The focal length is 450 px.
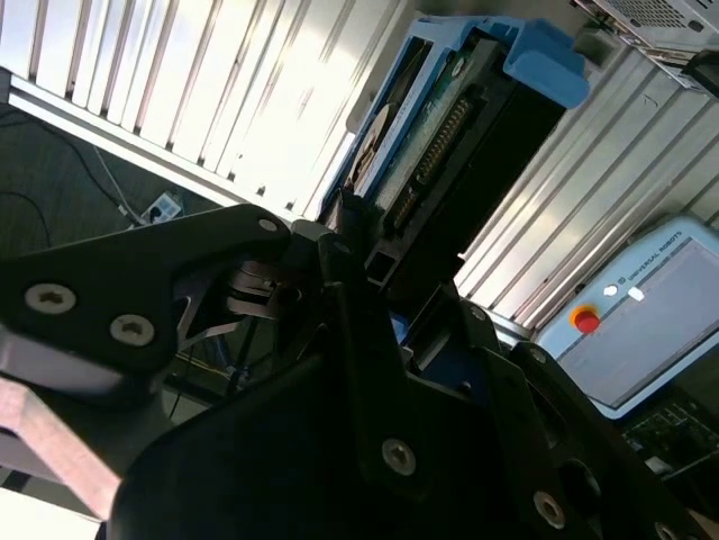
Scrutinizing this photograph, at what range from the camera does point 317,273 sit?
111 millimetres

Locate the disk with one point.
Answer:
[433,135]

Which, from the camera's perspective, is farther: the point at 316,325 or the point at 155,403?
the point at 316,325

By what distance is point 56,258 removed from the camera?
7.4 cm

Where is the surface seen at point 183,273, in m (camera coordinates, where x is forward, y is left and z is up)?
(0.085, 0.033, -0.001)

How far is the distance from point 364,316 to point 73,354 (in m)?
0.051

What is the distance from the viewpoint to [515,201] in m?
0.560

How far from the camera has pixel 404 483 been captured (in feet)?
0.202

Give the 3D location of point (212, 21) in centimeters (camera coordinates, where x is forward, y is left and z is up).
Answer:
(46.6, 15.2, 25.9)

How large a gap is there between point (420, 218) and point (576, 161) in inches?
19.21

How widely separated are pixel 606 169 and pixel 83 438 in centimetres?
60.0

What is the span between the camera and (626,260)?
55.6 centimetres

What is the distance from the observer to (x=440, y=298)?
134 millimetres

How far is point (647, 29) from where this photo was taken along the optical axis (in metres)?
0.384

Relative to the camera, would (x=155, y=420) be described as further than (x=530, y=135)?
No

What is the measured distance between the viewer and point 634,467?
91 mm

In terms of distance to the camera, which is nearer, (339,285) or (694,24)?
(339,285)

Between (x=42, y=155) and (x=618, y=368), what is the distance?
1647 mm

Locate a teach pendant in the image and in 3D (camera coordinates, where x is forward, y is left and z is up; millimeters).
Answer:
[640,316], at (603, -387, -67)
